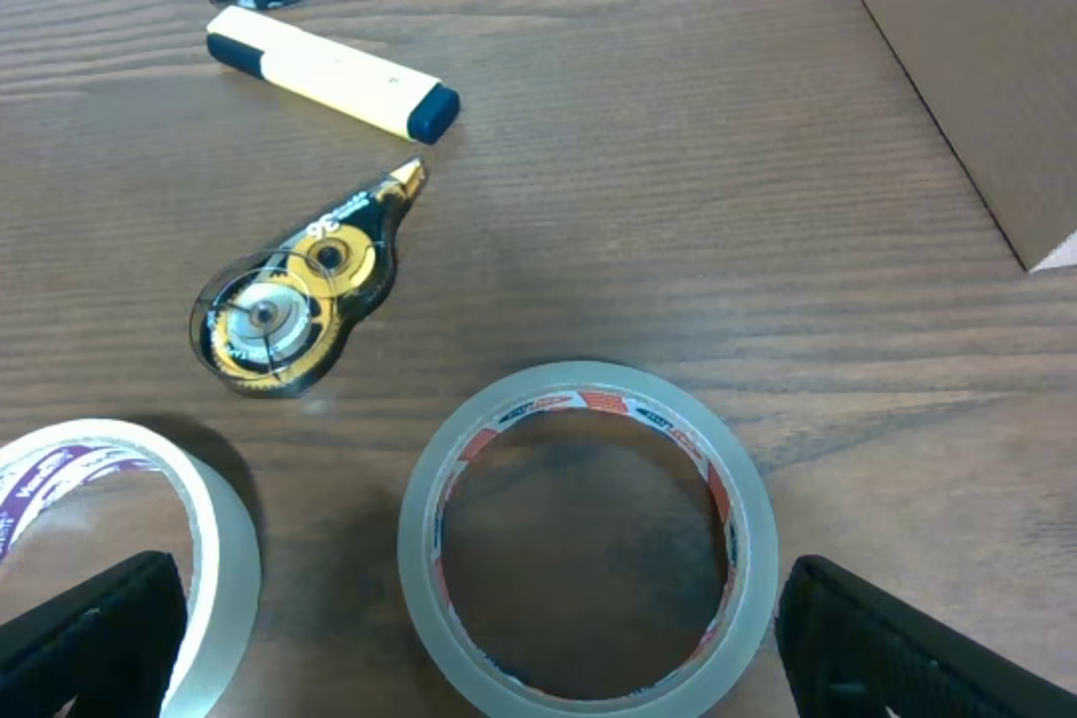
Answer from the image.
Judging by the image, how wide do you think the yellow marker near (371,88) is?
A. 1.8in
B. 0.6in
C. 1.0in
C

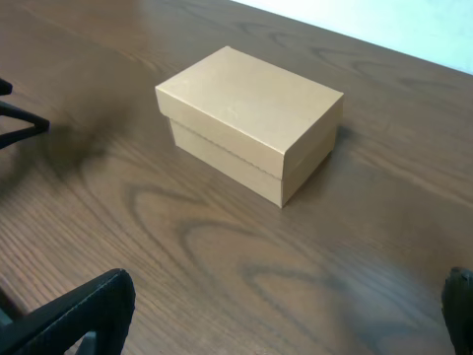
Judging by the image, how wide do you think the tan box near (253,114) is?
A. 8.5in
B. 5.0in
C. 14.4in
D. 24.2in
A

